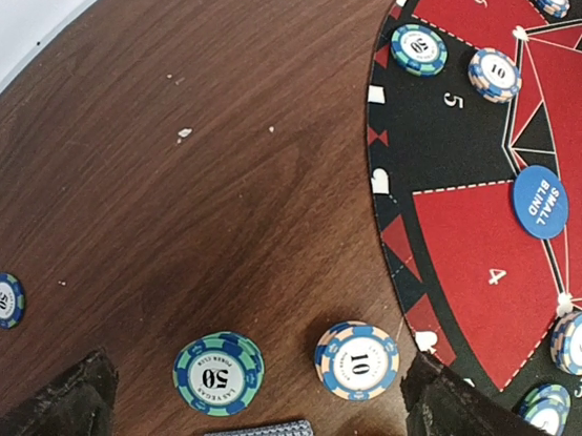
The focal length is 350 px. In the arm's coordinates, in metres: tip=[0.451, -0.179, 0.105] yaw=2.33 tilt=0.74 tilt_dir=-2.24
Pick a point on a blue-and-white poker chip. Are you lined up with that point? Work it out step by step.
Blue-and-white poker chip: at (538, 193)
Spot straight below the gripper: (281, 342)
Error right in the picture ≈ 0.170 m
Error up in the picture ≈ 0.076 m
Picture right, in the arm's axes = (cos(yaw), sin(yaw)) = (cos(2.33), sin(2.33)) = (-0.688, 0.725)
Picture up, in the arm's axes = (-sin(yaw), cos(yaw)) = (-0.725, -0.688)
Move = error right × picture right + error up × picture up = 0.170 × (-0.688, 0.725) + 0.076 × (-0.725, -0.688) = (-0.172, 0.071) m
Goal = tip + move = (0.451, -0.179) + (-0.172, 0.071) = (0.279, -0.108) m
Distance to move = √((-0.172)² + 0.071²) = 0.186 m
Lined up (within 0.02 m)? 0.186 ≥ 0.02, so no
